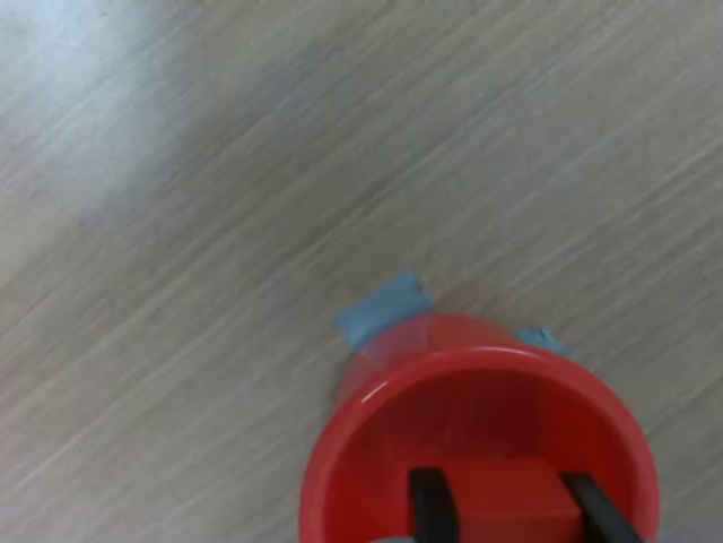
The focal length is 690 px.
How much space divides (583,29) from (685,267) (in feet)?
0.300

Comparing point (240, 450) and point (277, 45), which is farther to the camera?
point (240, 450)

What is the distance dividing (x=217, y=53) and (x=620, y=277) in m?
0.161

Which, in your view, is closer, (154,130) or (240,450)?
(154,130)

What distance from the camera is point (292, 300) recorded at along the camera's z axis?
24.7 centimetres

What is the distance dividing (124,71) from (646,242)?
19.0cm

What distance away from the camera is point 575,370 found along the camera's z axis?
0.585 ft

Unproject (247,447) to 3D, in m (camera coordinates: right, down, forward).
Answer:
(-0.042, 0.064, 0.256)

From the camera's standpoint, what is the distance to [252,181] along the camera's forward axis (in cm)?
23.9

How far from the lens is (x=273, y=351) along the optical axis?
25.0 cm

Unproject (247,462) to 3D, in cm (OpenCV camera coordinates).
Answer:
(-4.2, 7.0, 25.7)

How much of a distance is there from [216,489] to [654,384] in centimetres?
16.7

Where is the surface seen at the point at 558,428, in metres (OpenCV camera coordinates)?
(0.067, 0.052, 0.233)

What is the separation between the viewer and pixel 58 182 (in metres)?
0.237

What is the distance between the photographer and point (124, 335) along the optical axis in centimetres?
24.7

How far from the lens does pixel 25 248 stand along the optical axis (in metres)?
0.240

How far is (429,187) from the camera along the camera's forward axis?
24.2cm

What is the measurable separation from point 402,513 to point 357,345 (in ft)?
0.205

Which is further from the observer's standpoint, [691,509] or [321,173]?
[691,509]

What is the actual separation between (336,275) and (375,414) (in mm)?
52

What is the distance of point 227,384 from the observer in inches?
9.91
